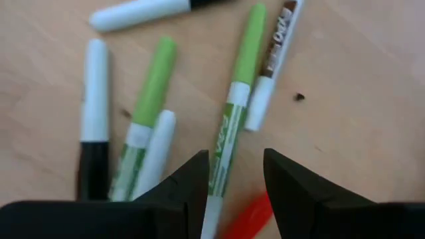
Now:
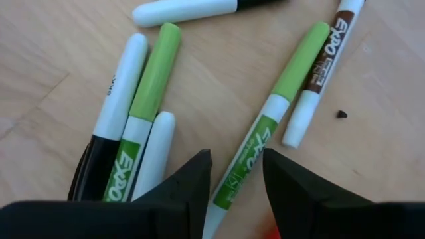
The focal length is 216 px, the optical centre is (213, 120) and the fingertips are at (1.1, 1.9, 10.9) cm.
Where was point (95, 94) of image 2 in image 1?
[67, 101]
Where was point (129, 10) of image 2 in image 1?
[86, 16]
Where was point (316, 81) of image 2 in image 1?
[267, 67]
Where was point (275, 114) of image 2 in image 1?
[240, 101]
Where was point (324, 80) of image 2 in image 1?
[275, 65]
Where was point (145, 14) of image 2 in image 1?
[103, 20]
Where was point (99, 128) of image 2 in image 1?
[85, 134]
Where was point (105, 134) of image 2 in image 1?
[92, 139]
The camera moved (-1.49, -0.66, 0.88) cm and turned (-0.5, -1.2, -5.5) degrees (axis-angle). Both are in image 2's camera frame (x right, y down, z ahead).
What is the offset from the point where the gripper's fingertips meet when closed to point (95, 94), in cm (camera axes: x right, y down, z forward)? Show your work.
In image 1: (67, 101)
Lens distortion: small
With the camera's turn undone = (67, 101) rotated by (0.5, 1.2, 5.5) degrees = (76, 86)
Shift in x = 76 - 95 = -19 px
Pixels from centre = 76 - 213 = -137 px
Depth = (focal length · move right - pixels from centre · move ahead) / shift = (216 · (-1.49) - (-137) · 0.88) / (-19) = (-321.84 - (-120.56)) / (-19) = -201.28 / (-19) = 10.6 cm
Right of the camera = (x - centre x) · depth / focal length = (95 - 213) · 10.6 / 216 = -5.8 cm
Down from the camera = (y - centre y) · depth / focal length = (94 - 120) · 10.6 / 216 = -1.3 cm
Offset = (right, down, depth) - fingertips = (-5.8, -1.3, 10.6) - (1.1, 1.9, 10.9) = (-6.9, -3.2, -0.3) cm
If I closed now, would that point be between the fingertips? no
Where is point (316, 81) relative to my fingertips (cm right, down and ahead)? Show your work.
In image 1: (267, 67)
Lens distortion: small
With the camera's turn undone = (267, 67) rotated by (0.5, 1.2, 5.5) degrees = (277, 70)
Shift in x = 277 - 316 = -39 px
Pixels from centre = 277 - 213 = 64 px
Depth = (focal length · move right - pixels from centre · move ahead) / shift = (216 · (-1.49) - 64 · 0.88) / (-39) = (-321.84 - 56.32) / (-39) = -378.16 / (-39) = 9.7 cm
Right of the camera = (x - centre x) · depth / focal length = (316 - 213) · 9.7 / 216 = 4.6 cm
Down from the camera = (y - centre y) · depth / focal length = (81 - 120) · 9.7 / 216 = -1.8 cm
Offset = (right, down, depth) - fingertips = (4.6, -1.8, 9.7) - (1.1, 1.9, 10.9) = (3.5, -3.7, -1.2) cm
If I closed now, would that point be between the fingertips? no
